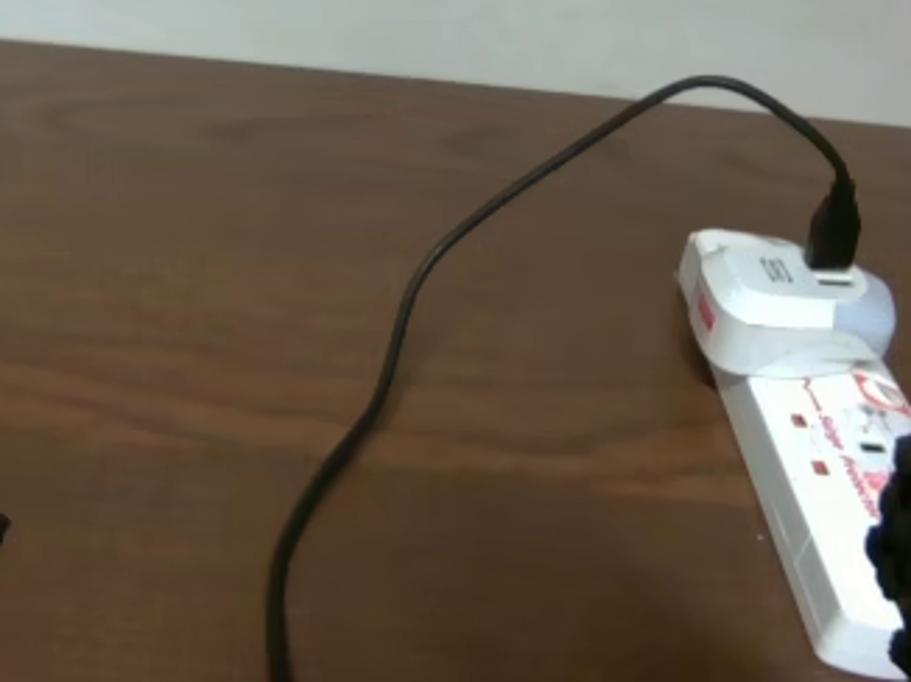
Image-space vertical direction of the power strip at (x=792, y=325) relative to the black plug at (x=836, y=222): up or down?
down

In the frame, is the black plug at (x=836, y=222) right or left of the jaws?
right

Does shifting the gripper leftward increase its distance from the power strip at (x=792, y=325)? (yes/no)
yes

